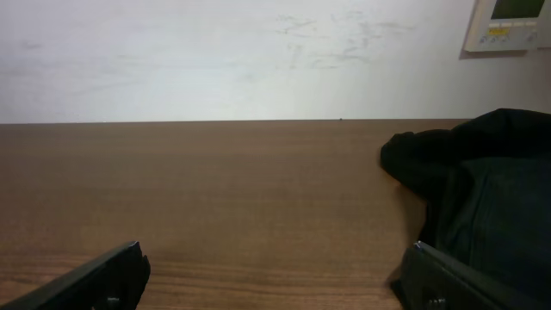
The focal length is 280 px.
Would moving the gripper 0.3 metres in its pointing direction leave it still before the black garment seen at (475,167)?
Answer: No.
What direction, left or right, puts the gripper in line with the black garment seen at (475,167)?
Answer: Right.
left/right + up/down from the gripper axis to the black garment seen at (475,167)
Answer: 0.208 metres to the right; 0.060 metres down.
